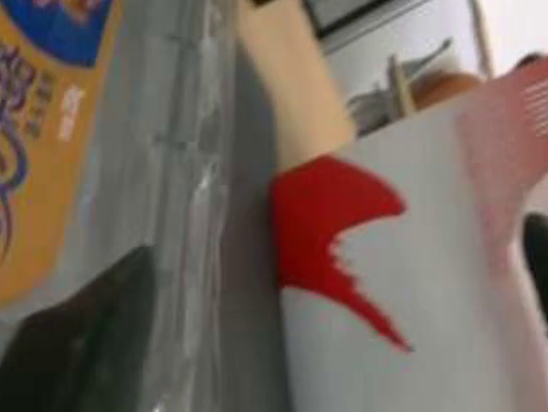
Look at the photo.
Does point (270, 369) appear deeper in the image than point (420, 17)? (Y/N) N
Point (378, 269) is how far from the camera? 39.9 centimeters
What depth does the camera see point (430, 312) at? 37.3 centimeters
